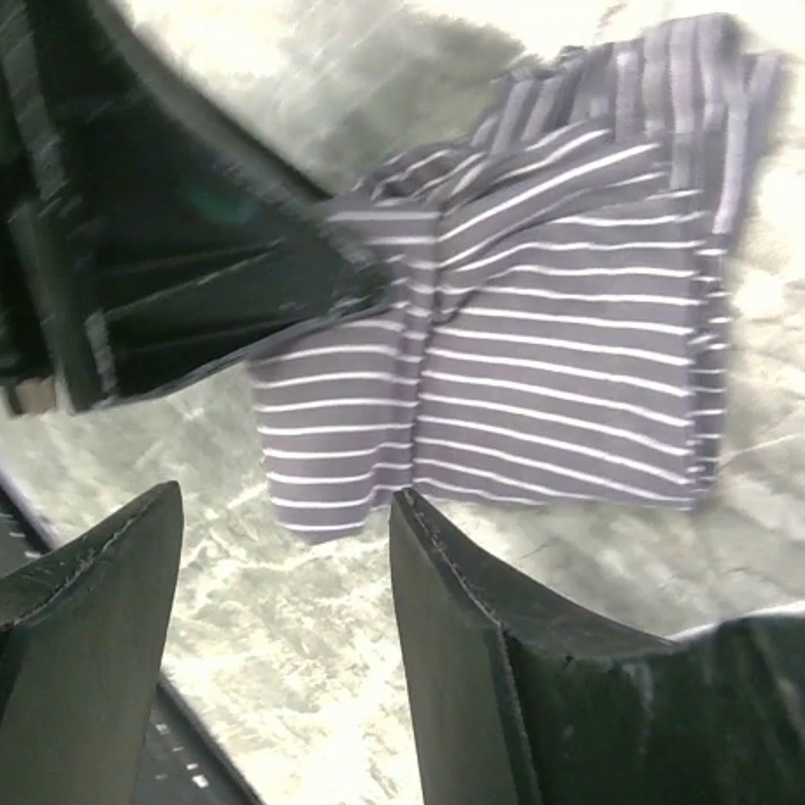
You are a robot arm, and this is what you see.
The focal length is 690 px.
how far is the striped fabric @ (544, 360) in front of gripper along the direction its pointing 4.2 centimeters
Estimate the left/right move needed to align the gripper with the striped fabric. right: 6.5 centimeters
